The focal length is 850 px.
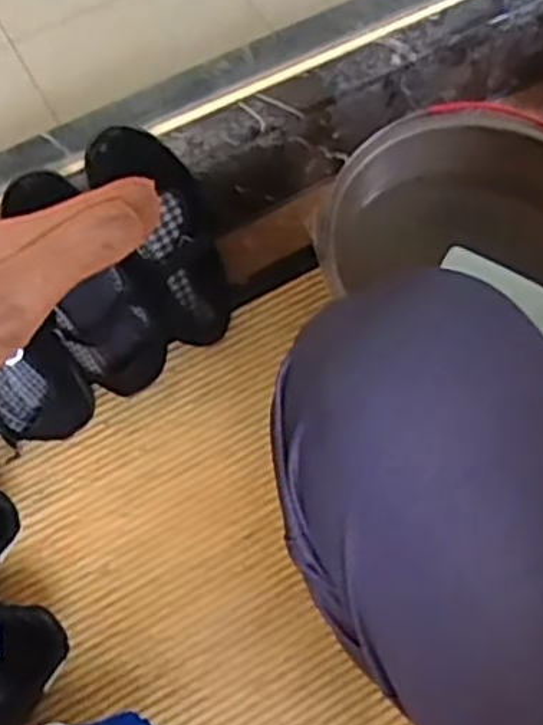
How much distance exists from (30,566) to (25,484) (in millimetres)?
78

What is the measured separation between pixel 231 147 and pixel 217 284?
139 mm

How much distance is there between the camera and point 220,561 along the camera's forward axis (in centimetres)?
79.3

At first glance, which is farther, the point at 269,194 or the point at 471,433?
the point at 269,194

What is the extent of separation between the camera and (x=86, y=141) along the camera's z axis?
791mm

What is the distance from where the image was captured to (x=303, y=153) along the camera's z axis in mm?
915

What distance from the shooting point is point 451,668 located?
13.01 inches

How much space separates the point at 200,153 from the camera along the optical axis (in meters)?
0.810

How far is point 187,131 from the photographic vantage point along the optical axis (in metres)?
0.813

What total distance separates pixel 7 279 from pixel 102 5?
1.791 ft

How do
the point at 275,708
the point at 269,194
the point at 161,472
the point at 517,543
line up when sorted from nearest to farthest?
1. the point at 517,543
2. the point at 275,708
3. the point at 161,472
4. the point at 269,194

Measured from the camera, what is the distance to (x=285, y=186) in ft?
3.069

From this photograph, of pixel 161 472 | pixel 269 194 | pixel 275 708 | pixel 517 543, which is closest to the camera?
pixel 517 543

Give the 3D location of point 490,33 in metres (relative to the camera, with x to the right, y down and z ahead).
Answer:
(0.235, -0.353, 0.892)

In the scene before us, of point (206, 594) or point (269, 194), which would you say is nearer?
point (206, 594)

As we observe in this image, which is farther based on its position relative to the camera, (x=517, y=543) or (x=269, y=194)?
(x=269, y=194)

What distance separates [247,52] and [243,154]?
0.100 meters

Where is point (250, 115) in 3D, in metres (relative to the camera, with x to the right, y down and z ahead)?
(-0.020, -0.243, 0.825)

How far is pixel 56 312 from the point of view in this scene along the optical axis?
79.4 centimetres

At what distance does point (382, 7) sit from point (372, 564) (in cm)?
71.1

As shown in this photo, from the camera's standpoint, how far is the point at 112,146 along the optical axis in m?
0.751

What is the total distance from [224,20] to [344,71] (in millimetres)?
339

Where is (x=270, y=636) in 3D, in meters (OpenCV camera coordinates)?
(0.000, 0.244, 0.769)
